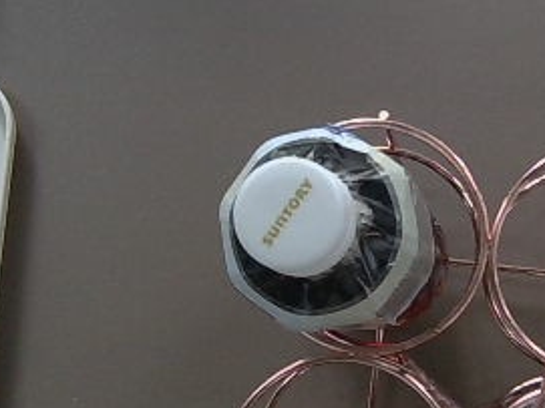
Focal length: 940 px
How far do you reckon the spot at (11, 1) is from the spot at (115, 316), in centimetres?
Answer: About 17.9cm.
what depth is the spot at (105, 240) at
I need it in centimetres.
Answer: About 48.3cm.
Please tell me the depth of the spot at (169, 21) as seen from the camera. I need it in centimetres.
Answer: About 50.0cm.
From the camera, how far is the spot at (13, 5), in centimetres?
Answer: About 51.6cm.
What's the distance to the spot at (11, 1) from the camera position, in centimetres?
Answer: About 51.6cm.
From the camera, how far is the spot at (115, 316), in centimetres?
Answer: About 47.5cm.
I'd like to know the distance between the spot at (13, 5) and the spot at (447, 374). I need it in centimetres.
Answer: About 29.8cm.
